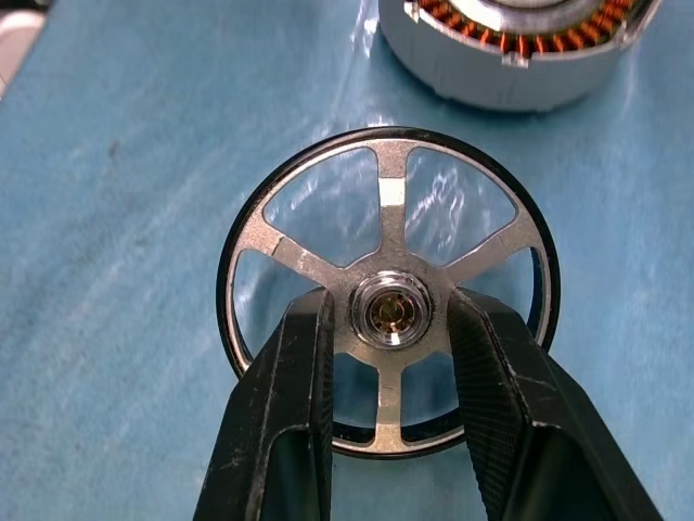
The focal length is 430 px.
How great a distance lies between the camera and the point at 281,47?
0.159 metres

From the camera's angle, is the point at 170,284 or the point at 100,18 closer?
the point at 170,284

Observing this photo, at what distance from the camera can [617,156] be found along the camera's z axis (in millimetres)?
148

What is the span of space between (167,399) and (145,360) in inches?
0.53

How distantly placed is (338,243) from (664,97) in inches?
5.25

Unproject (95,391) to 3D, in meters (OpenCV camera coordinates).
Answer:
(-0.072, 0.037, 0.125)

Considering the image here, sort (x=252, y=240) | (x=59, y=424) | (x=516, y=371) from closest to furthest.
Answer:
(x=516, y=371) → (x=252, y=240) → (x=59, y=424)

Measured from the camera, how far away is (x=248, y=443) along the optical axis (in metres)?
0.059

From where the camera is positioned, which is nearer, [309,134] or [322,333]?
[322,333]

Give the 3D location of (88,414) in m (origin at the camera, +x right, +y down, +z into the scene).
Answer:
(-0.073, 0.043, 0.123)

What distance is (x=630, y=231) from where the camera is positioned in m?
0.141

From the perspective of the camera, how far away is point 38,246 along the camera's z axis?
137 millimetres

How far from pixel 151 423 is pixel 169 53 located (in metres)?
0.130

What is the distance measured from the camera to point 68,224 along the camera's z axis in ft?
0.457

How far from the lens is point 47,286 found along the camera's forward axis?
0.438 feet

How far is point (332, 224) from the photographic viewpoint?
132 mm

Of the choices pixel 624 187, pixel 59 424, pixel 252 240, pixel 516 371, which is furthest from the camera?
pixel 624 187

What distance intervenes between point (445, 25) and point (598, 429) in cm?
11.7

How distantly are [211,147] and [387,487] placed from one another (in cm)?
11.9

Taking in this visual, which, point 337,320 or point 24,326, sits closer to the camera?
point 337,320

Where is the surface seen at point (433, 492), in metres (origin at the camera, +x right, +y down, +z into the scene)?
(0.023, 0.058, 0.109)

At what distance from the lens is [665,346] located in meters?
0.130

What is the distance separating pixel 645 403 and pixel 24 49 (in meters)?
0.251
